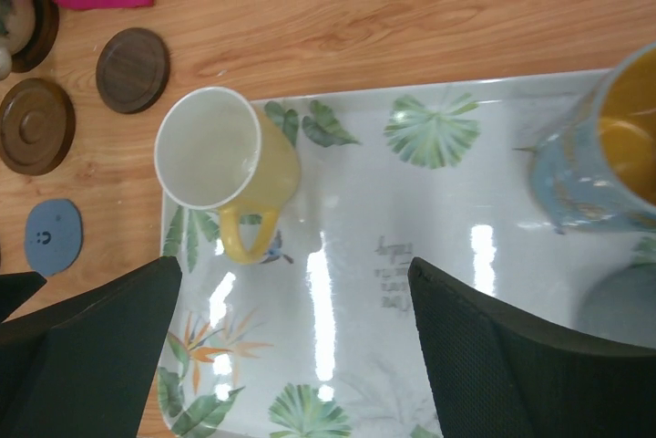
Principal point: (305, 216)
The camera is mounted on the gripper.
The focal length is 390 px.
### How far is the yellow cup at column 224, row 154 from the closed-fingertip point along each camera axis (x forward, y left, z up)? Report x, y, z in millimetres, measured from the fingertips.
(160, 58, 68)

